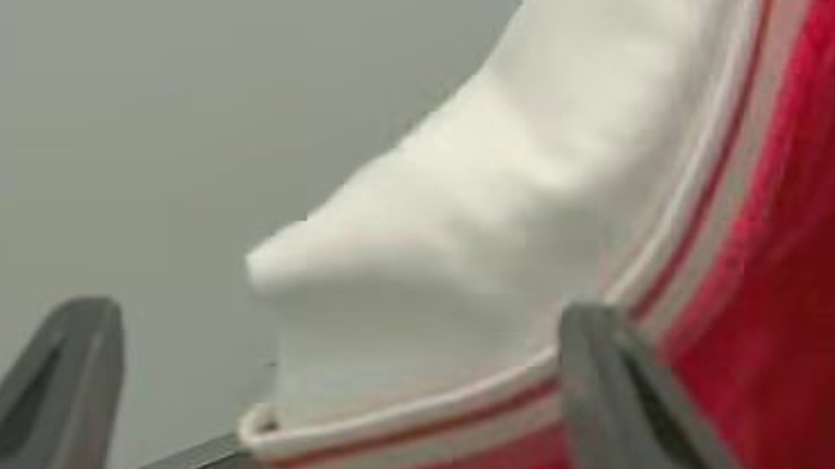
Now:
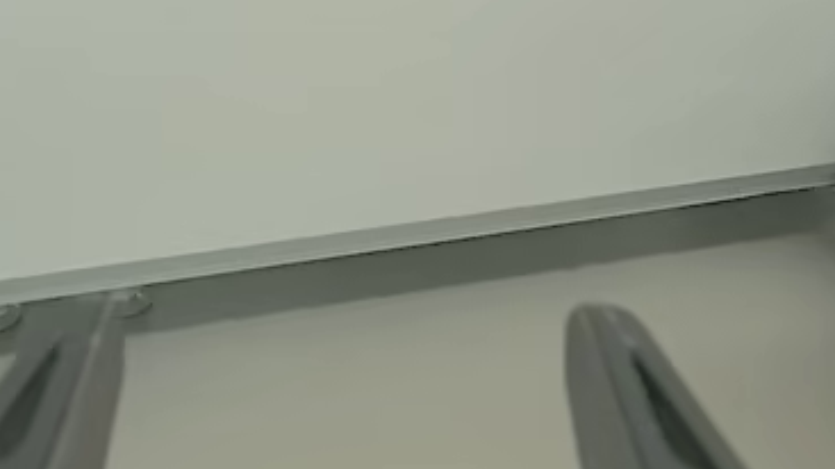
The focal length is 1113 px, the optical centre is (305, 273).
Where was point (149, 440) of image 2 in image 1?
out of view
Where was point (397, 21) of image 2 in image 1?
[34, 303]
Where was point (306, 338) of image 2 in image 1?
out of view
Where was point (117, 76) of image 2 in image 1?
out of view
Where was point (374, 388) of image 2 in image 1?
out of view
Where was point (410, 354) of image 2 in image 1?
out of view
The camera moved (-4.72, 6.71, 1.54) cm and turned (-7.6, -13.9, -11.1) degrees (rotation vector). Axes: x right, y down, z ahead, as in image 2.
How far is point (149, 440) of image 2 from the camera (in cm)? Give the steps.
Same point in image 1: out of view, so can't triangulate
Depth by eye ≈ 72.7 cm
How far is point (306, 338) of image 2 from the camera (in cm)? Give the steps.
Same point in image 1: out of view, so can't triangulate
Depth by eye ≈ 81.1 cm
